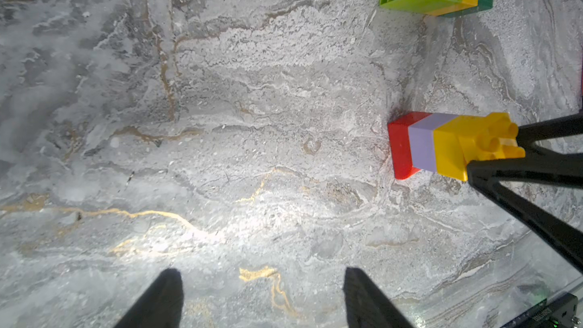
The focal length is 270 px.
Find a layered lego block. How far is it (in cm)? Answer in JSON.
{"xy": [435, 142], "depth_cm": 19.3}
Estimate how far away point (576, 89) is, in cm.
35.2
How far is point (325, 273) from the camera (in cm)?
21.4
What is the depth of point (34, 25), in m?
0.123
